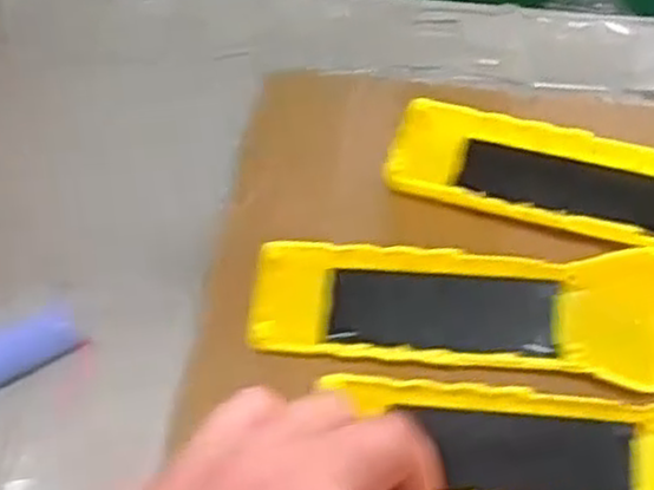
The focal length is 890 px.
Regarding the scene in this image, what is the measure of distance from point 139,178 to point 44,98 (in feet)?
0.211

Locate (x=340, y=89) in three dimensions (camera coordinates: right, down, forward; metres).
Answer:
(0.006, -0.073, 0.409)

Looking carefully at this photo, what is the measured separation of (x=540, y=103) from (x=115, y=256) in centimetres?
19.7

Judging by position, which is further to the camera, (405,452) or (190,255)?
(190,255)

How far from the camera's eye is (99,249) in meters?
0.390

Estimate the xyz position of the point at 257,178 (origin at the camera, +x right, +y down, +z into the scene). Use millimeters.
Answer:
(-30, -30, 395)

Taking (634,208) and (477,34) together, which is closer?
(634,208)

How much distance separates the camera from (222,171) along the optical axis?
15.65 inches

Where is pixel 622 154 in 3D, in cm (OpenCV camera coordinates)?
(12.3, -3.8, 35.8)

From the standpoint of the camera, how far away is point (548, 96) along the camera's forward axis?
0.390 metres

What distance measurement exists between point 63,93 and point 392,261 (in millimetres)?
180

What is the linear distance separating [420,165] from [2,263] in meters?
0.181

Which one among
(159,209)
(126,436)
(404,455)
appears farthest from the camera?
(159,209)

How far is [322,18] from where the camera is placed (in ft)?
1.392

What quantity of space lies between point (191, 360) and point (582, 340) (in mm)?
154

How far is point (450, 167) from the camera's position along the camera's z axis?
0.377 metres

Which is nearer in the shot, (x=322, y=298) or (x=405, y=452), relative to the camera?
(x=405, y=452)

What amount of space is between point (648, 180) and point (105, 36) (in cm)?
26.0

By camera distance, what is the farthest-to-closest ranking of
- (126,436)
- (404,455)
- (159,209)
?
1. (159,209)
2. (126,436)
3. (404,455)

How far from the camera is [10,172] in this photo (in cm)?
40.6

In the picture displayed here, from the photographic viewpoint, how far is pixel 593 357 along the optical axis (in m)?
0.330

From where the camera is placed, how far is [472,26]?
0.408 meters

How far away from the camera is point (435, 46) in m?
0.408
